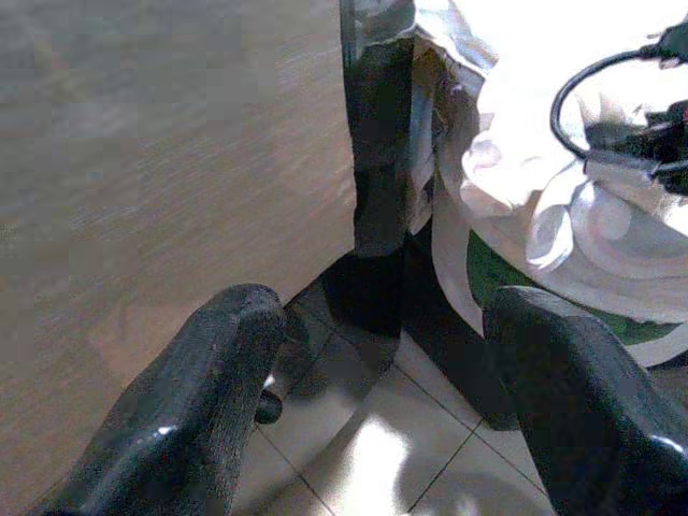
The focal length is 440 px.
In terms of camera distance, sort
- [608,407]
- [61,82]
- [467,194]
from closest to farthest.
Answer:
[608,407] < [61,82] < [467,194]

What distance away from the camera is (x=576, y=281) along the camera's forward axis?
0.404 metres

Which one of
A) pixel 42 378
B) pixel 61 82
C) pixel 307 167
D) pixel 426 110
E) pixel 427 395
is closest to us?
pixel 61 82

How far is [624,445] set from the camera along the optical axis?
5.7 centimetres

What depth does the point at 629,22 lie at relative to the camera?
320 mm

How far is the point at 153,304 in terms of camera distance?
0.254 m

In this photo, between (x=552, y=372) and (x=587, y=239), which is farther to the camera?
(x=587, y=239)

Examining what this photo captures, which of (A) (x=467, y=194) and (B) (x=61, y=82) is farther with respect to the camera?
(A) (x=467, y=194)

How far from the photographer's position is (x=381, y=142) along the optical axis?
0.432m

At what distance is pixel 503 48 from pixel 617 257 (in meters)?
0.198

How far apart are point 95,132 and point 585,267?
1.264ft

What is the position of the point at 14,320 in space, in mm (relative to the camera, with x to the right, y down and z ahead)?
(-153, 29, 194)

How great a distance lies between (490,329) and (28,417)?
24.8cm

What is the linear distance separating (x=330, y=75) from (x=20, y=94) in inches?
6.87

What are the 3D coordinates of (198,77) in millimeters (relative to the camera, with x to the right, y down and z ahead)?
(-73, -85, 204)

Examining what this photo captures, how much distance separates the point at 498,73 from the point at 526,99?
0.094ft

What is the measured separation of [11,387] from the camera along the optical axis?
21.1cm

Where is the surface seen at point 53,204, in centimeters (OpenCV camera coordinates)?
(-12.7, -2.3, 18.1)

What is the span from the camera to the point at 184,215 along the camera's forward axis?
239 millimetres

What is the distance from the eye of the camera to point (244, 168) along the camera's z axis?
10.19 inches

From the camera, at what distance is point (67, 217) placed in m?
0.189

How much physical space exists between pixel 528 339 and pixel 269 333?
0.052m

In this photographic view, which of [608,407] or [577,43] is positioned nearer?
[608,407]
